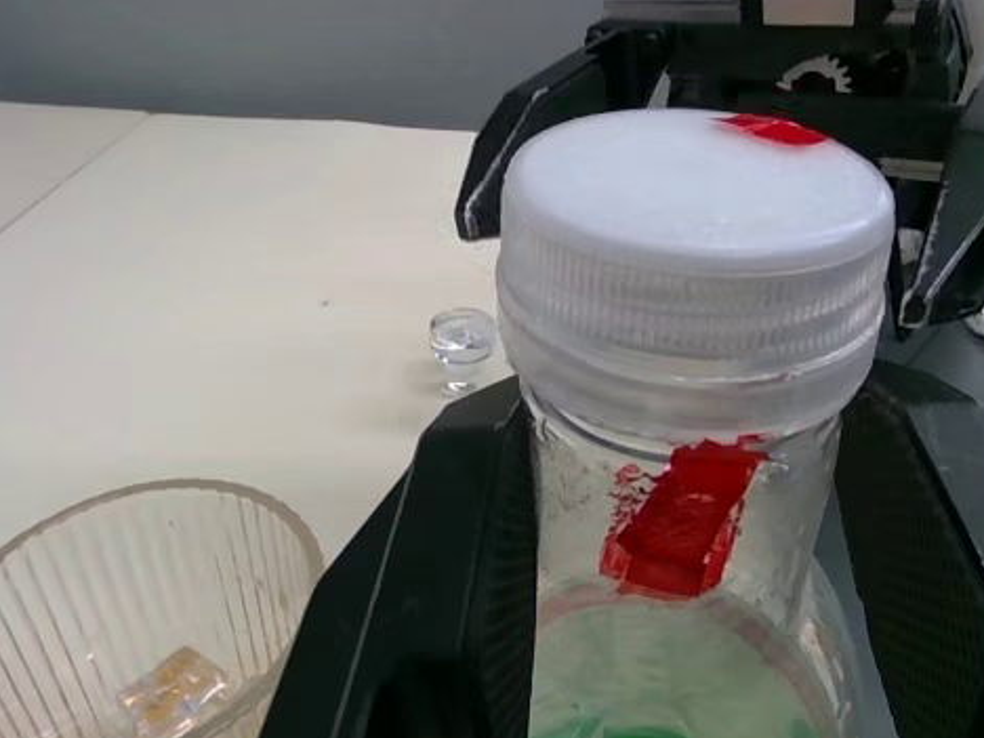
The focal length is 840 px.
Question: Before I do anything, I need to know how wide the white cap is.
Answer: 3.2 centimeters

